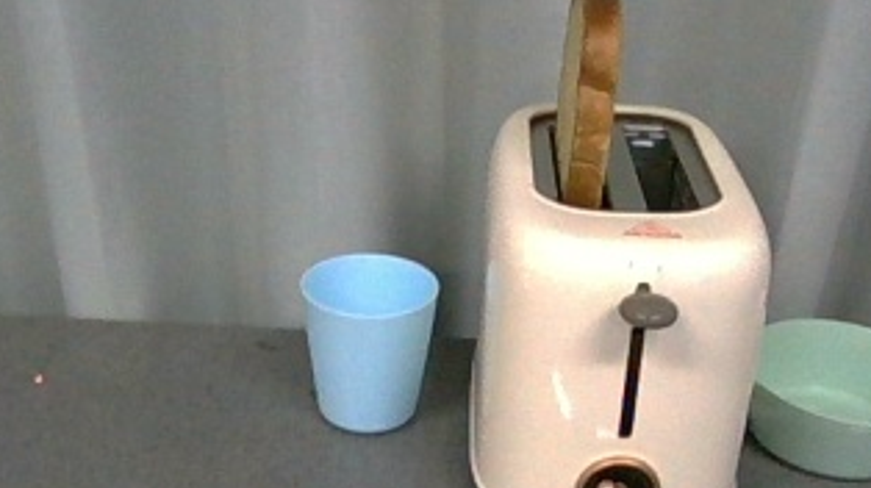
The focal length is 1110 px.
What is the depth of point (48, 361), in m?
0.719
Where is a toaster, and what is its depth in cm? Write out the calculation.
Position in the image: (619, 309)
Endpoints: (480, 310), (760, 333)
Size in the image = √((760 − 480)² + (333 − 310)²) = 281 px
True size ≈ 12.9 cm
Depth = focal length × true size ÷ size in the image = 1110 × 12.9 ÷ 281 = 51.0 cm
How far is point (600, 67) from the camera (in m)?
0.525
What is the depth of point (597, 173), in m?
0.539
